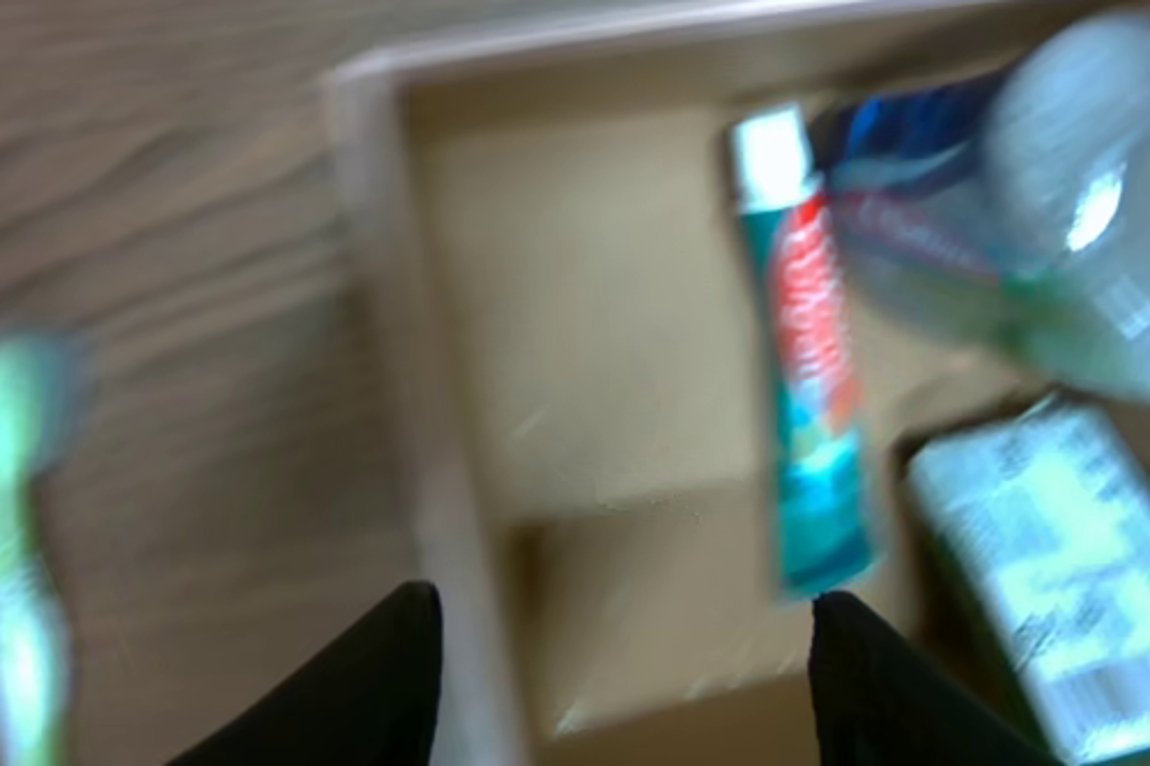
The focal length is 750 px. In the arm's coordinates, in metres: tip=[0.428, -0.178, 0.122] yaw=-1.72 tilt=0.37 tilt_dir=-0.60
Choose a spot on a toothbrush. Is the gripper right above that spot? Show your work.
Toothbrush: pixel (14, 378)
Going straight down, the gripper lands at: (559, 413)
Error right in the picture ≈ -0.144 m
Error up in the picture ≈ 0.012 m
Picture right, in the arm's axes = (cos(yaw), sin(yaw)) = (cos(-1.72), sin(-1.72)) = (-0.149, -0.989)
Picture up, in the arm's axes = (-sin(yaw), cos(yaw)) = (0.989, -0.149)
Move = error right * picture right + error up * picture up = -0.144 * (-0.149, -0.989) + 0.012 * (0.989, -0.149) = (0.033, 0.141) m
Target = tip + move = (0.428, -0.178) + (0.033, 0.141) = (0.461, -0.037) m
Length of the move = sqrt(0.033^2 + 0.141^2) = 0.145 m
Lined up (within 0.02 m)? 0.145 >= 0.02, so no
